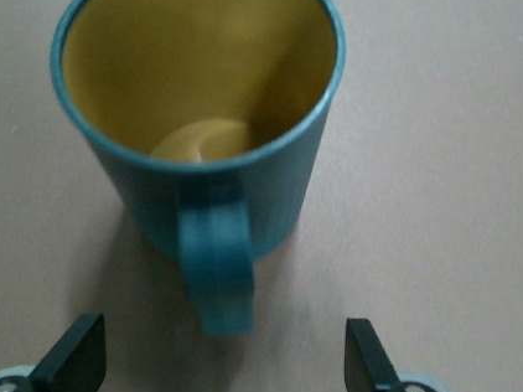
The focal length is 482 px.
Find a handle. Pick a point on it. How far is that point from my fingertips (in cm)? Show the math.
Where the fingertips would meet: pixel (225, 350), depth ≈ 16.4 cm
Handle: pixel (217, 282), depth ≈ 11.8 cm
Ahead = object depth - fingertip depth = 11.8 - 16.4 = -4.6 cm
Right of the fingertips ≈ 0.1 cm
Down from the fingertips ≈ -3.4 cm
Distance = √(ahead² + right² + down²) = √((-4.6)² + 0.1² + (-3.4)²) = 5.7 cm
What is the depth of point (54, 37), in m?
0.130
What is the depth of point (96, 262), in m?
0.200
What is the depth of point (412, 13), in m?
0.273
